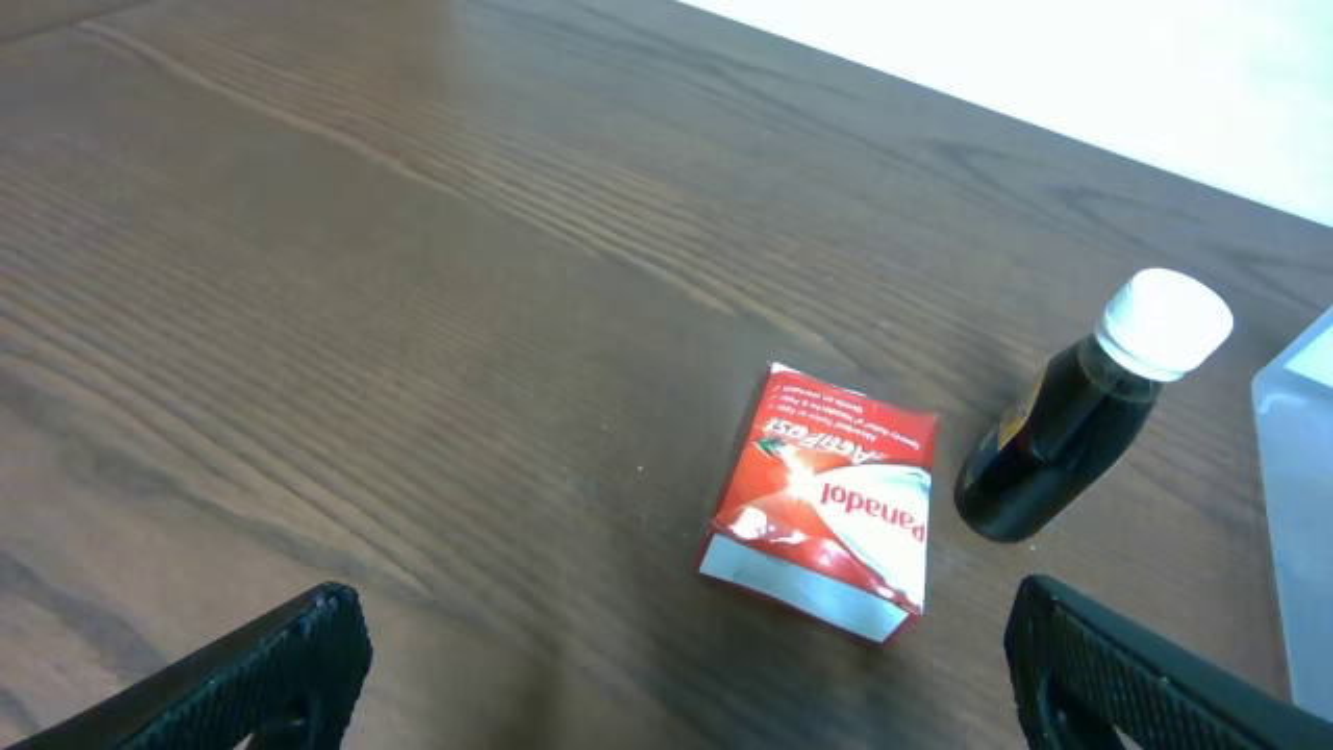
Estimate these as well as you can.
Q: Which has the shorter real-world length, the red packet or the white cap @ x=1163, y=326?
A: white cap
Q: Toward the red packet in the image: is the white cap @ x=1163, y=326 moved up or down?
A: down
Q: Which way across the photo must the white cap @ x=1163, y=326 be dragged so that it reaches the red packet? Answer right or left.
A: left
